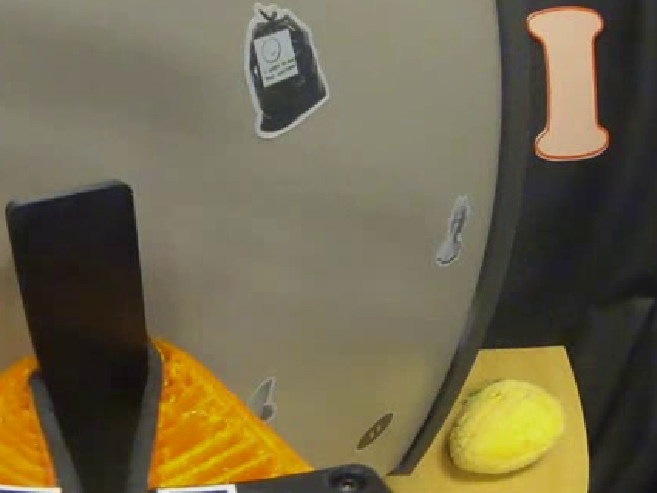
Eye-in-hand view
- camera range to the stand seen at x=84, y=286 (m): 0.112
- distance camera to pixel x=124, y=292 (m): 0.118
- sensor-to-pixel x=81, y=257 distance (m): 0.109
